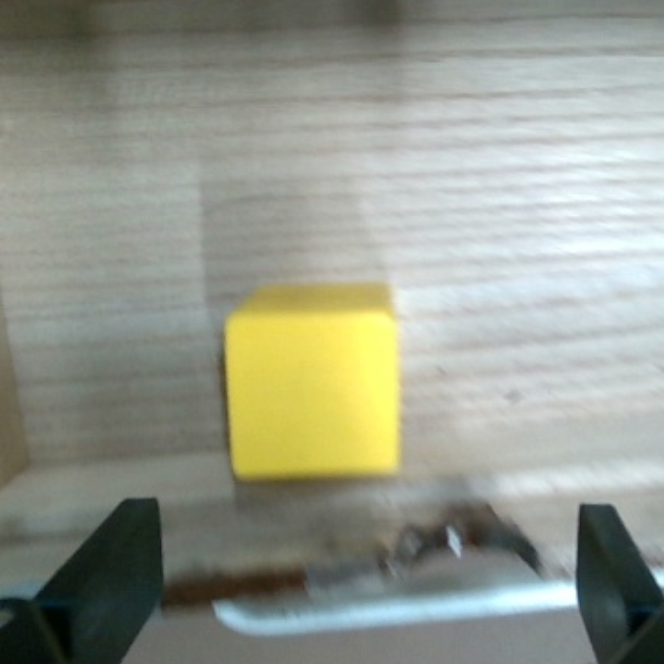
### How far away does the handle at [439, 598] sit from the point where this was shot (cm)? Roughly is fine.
22

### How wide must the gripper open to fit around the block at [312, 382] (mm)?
52

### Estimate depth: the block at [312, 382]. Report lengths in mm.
208

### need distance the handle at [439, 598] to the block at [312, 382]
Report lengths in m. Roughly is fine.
0.08

